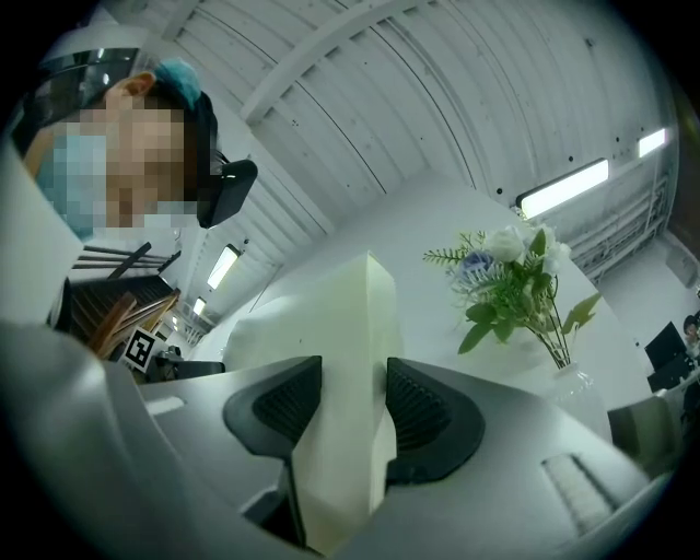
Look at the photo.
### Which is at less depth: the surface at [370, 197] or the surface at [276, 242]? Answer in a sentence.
The surface at [370, 197] is the nearer one.

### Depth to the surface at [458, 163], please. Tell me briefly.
Somewhere near 107.8 cm.

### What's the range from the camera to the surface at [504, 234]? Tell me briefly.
Close to 11.7 cm.

